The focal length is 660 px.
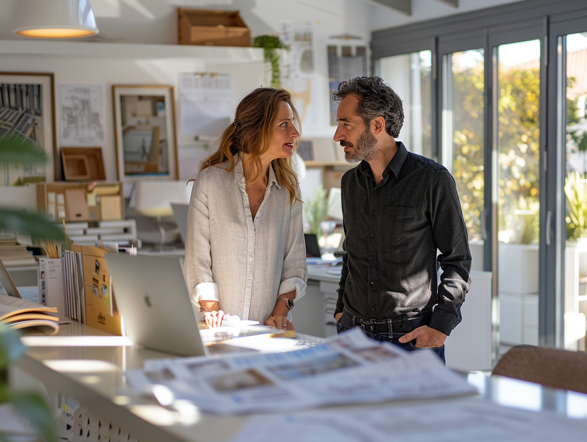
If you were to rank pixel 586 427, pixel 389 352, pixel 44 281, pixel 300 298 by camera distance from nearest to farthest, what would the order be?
pixel 586 427
pixel 389 352
pixel 44 281
pixel 300 298

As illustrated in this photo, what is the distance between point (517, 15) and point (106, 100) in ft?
10.9

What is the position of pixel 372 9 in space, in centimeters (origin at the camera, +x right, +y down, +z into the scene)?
(77, -205, 639)

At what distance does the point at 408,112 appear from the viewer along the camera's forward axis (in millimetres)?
6062

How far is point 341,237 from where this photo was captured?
5.64 m

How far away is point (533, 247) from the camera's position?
4.90 meters

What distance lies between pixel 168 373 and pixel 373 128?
133 centimetres

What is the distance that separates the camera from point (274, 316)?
2.19 meters

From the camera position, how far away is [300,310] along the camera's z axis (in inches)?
161

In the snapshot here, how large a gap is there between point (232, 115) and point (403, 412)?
5.47 feet

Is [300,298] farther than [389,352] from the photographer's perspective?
Yes

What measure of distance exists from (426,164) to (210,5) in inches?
168

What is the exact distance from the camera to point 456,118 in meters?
5.55

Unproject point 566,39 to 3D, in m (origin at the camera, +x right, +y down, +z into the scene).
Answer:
(1.93, -1.28, 4.65)

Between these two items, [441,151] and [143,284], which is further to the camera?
[441,151]

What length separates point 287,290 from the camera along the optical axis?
7.31 feet

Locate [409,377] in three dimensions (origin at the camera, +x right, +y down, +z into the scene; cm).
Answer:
(20, 27, 113)

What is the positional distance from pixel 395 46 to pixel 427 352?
17.5 ft

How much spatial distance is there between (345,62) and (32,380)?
182 inches

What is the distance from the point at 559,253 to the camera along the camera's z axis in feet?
15.5

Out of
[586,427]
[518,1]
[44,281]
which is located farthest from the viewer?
[518,1]

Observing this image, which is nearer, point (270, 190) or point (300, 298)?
point (270, 190)

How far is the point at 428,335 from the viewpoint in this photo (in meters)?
2.07
